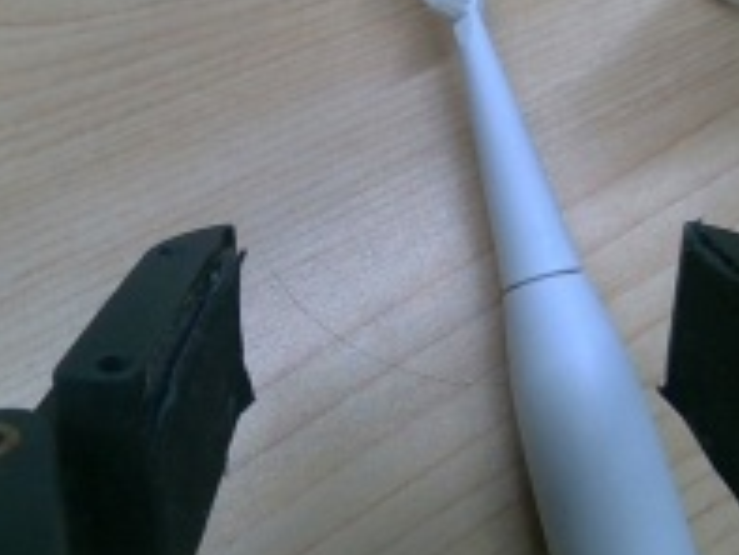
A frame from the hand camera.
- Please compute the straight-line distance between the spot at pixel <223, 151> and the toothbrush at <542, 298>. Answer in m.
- Best guess: 0.074 m.
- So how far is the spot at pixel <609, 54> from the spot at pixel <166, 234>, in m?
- My estimate is 0.105 m.
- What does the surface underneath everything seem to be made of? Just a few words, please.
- Light wood, or wood-look laminate
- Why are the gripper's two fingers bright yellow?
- The gripper's fingers aren't yellow; they're black or very dark.
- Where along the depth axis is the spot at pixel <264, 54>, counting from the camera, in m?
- The camera is 0.178 m from the spot at pixel <264, 54>.
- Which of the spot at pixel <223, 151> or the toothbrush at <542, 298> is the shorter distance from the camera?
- It looks like the toothbrush at <542, 298> is nearer.
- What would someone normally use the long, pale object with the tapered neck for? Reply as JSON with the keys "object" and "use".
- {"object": "electric toothbrush", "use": "brushing teeth"}
